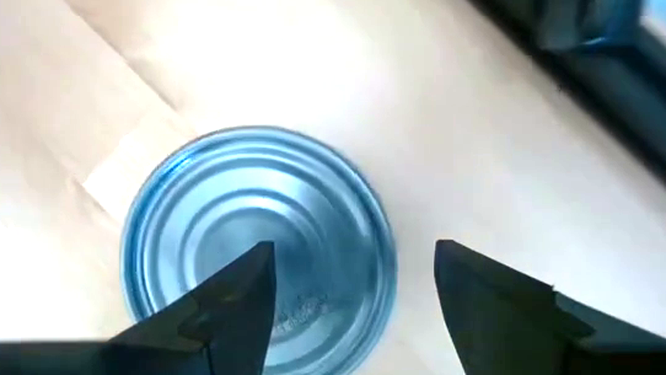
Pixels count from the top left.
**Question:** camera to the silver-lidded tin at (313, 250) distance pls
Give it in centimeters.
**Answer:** 10.2 cm or so.

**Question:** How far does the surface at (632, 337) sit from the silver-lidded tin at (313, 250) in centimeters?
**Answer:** Around 6.5 cm, point to point.

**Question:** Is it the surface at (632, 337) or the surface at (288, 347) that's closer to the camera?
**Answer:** The surface at (632, 337) is nearer the lens.

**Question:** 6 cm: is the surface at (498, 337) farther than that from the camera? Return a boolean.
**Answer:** true

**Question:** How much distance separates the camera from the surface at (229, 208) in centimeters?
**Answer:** Approximately 10.9 cm.

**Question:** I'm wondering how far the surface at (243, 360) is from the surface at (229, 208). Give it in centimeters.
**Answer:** The distance is about 4.5 cm.

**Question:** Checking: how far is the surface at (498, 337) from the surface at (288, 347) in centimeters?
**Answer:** Close to 5.5 cm.

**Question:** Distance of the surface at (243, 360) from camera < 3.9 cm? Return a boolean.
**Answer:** false

